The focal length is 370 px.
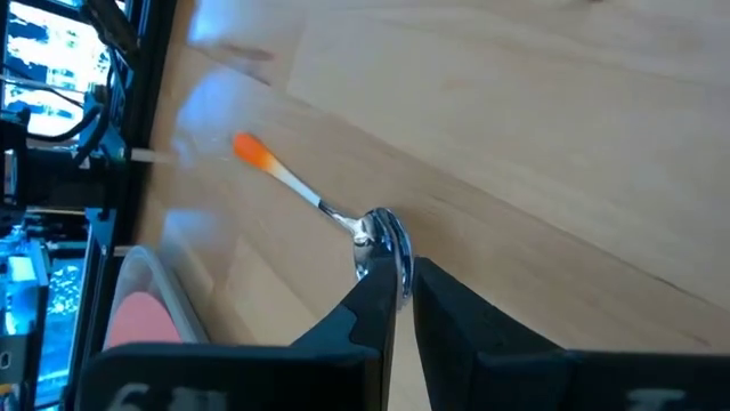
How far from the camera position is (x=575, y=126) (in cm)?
11.1

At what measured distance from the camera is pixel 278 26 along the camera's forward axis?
0.223m

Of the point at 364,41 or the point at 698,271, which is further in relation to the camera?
the point at 364,41

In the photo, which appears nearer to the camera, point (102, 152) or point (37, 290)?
point (102, 152)

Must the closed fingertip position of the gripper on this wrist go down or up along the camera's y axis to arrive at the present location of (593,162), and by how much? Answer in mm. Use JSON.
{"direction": "up", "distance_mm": 33}

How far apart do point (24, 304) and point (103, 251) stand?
150.6 centimetres

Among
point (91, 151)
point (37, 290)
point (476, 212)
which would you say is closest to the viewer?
point (476, 212)

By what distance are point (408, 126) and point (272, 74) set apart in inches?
4.56

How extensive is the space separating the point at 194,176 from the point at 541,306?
0.275m

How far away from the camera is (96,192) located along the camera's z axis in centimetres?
36.3

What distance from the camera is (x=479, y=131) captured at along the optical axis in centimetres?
13.2

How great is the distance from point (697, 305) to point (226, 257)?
9.71 inches

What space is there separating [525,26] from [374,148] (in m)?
0.074

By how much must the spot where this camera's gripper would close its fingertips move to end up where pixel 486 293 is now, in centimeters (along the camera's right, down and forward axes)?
(3.1, 1.0, 1.8)

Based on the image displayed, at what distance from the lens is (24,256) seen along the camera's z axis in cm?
159.1

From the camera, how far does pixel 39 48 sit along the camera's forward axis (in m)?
1.968

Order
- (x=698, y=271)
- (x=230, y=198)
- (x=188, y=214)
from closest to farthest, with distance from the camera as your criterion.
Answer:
(x=698, y=271) < (x=230, y=198) < (x=188, y=214)

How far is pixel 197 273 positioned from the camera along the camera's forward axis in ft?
0.945

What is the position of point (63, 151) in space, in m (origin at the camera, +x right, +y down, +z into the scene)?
(-0.298, -0.057, 0.357)

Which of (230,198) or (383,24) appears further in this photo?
(230,198)

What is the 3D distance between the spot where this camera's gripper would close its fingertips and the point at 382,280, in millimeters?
24

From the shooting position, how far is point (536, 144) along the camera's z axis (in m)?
0.118

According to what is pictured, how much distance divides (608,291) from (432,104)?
0.088 meters

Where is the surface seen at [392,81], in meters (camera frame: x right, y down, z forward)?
(0.011, -0.055, 0.161)

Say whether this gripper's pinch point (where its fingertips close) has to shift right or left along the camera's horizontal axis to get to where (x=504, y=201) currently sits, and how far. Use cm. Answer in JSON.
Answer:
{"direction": "right", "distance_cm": 3.6}

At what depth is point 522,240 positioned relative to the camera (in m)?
0.120

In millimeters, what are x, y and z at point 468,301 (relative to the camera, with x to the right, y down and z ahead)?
(20, 19, 75)
